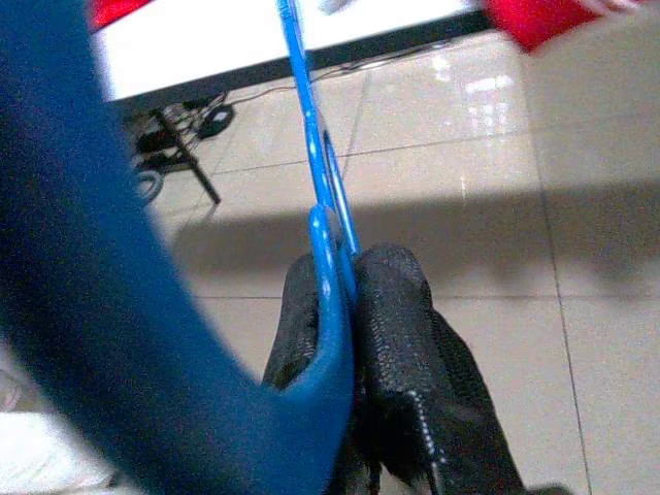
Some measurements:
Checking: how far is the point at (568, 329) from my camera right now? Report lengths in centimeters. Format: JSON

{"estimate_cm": 79.8}

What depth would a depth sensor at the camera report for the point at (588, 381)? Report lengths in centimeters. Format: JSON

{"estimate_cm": 74.2}

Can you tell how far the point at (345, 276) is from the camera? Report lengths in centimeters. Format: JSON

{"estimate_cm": 7.4}

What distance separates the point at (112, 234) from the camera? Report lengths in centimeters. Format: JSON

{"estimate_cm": 3.7}

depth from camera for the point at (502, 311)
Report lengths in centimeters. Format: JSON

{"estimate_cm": 83.0}

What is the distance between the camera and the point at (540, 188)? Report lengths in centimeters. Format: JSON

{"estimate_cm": 99.6}

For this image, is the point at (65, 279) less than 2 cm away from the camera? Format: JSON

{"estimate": false}

